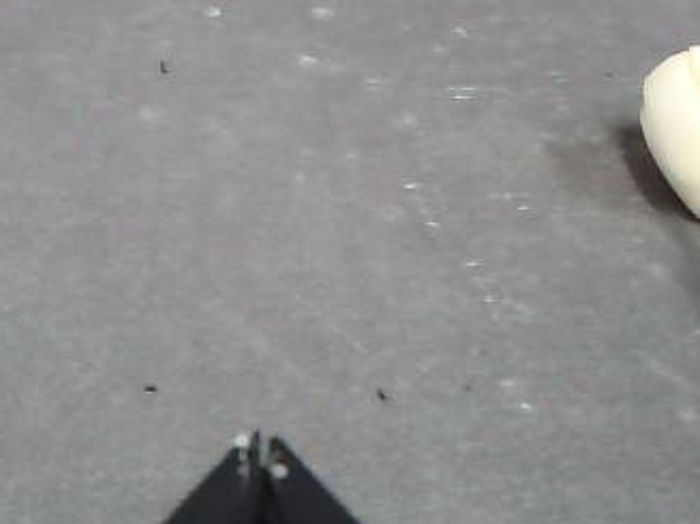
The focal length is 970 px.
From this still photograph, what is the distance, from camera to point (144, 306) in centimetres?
33.1

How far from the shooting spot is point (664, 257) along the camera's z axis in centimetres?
38.8

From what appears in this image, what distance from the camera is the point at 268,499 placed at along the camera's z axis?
11.1 cm

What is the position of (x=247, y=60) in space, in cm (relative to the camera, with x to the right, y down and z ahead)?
(-5.4, -10.6, 50.7)

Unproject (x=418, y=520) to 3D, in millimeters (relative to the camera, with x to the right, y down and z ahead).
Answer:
(18, 70, 266)

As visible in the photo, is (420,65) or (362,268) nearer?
(362,268)

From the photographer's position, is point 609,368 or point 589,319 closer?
point 609,368

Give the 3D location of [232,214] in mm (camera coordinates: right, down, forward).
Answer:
(-47, -19, 384)

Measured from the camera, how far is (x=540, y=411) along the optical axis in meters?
0.308

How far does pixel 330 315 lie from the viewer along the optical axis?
0.336m

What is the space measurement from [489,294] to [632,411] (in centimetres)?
6.8

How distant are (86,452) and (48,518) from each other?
0.98 inches

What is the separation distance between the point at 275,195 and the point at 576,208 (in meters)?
0.124

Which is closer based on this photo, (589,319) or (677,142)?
(589,319)

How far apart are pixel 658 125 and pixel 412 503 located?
221 mm

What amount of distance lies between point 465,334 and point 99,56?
10.52 inches

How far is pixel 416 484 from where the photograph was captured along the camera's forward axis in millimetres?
276

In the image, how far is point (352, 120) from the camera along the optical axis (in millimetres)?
461

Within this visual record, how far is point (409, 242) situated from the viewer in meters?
0.380

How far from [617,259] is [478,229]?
0.174 feet

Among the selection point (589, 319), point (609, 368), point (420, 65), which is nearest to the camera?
point (609, 368)

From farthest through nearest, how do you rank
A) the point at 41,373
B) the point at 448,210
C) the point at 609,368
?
the point at 448,210 → the point at 609,368 → the point at 41,373

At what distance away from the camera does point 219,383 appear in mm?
302
